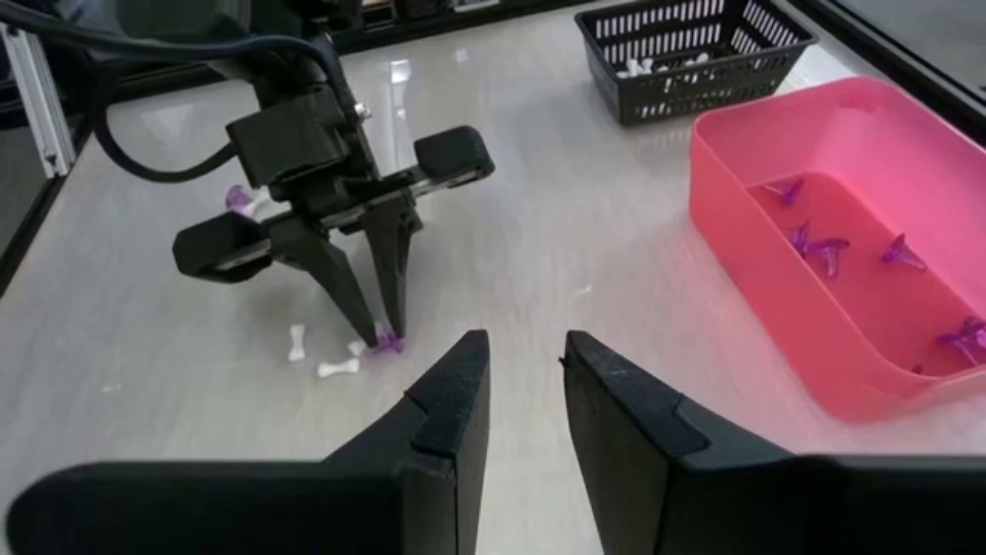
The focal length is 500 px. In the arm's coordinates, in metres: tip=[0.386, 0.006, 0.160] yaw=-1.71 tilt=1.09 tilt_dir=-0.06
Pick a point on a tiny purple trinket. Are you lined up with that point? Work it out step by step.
Tiny purple trinket: at (898, 253)
Spot straight below the gripper: (564, 546)
Error right in the image ≈ 0.211 m
Error up in the image ≈ 0.148 m
Image right, in the arm's axes = (cos(yaw), sin(yaw)) = (cos(-1.71), sin(-1.71)) = (-0.139, -0.990)
Image up, in the arm's axes = (-sin(yaw), cos(yaw)) = (0.990, -0.139)
Move = error right · image right + error up · image up = 0.211 · (-0.139, -0.990) + 0.148 · (0.990, -0.139) = (0.117, -0.229) m
New position = tip + move = (0.386, 0.006) + (0.117, -0.229) = (0.503, -0.223) m
Length of the move = √(0.117² + (-0.229)²) = 0.257 m
Lined up (within 0.02 m)? 0.257 ≥ 0.02, so no
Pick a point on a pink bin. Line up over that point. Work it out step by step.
Pink bin: at (843, 136)
Spot straight below the gripper: (564, 546)
Error right in the image ≈ 0.203 m
Error up in the image ≈ 0.225 m
Image right, in the arm's axes = (cos(yaw), sin(yaw)) = (cos(-1.71), sin(-1.71)) = (-0.139, -0.990)
Image up, in the arm's axes = (-sin(yaw), cos(yaw)) = (0.990, -0.139)
Move = error right · image right + error up · image up = 0.203 · (-0.139, -0.990) + 0.225 · (0.990, -0.139) = (0.195, -0.232) m
New position = tip + move = (0.386, 0.006) + (0.195, -0.232) = (0.581, -0.226) m
Length of the move = √(0.195² + (-0.232)²) = 0.303 m
Lined up before moving (within 0.02 m)? 0.303 ≥ 0.02, so no
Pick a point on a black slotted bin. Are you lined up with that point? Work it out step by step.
Black slotted bin: at (632, 37)
Spot straight below the gripper: (564, 546)
Error right in the image ≈ 0.096 m
Error up in the image ≈ 0.386 m
Image right, in the arm's axes = (cos(yaw), sin(yaw)) = (cos(-1.71), sin(-1.71)) = (-0.139, -0.990)
Image up, in the arm's axes = (-sin(yaw), cos(yaw)) = (0.990, -0.139)
Move = error right · image right + error up · image up = 0.096 · (-0.139, -0.990) + 0.386 · (0.990, -0.139) = (0.369, -0.149) m
New position = tip + move = (0.386, 0.006) + (0.369, -0.149) = (0.755, -0.143) m
Length of the move = √(0.369² + (-0.149)²) = 0.398 m
Lined up (within 0.02 m)? 0.398 ≥ 0.02, so no
